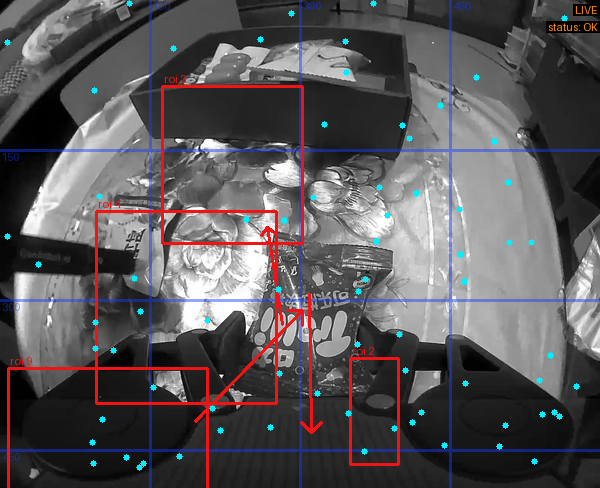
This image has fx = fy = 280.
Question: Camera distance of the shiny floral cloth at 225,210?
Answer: 0.223 meters.

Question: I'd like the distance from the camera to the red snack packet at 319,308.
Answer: 0.132 meters.

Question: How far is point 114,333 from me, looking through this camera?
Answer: 0.185 meters.

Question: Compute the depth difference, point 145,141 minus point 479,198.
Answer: 0.077 meters.

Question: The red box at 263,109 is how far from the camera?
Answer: 0.219 meters.

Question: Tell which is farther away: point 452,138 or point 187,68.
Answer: Point 187,68.

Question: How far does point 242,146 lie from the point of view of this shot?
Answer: 0.257 meters.

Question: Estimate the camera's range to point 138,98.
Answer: 0.227 meters.

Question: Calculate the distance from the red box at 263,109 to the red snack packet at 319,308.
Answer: 0.180 meters.

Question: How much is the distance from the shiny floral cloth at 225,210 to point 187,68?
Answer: 0.237 meters.

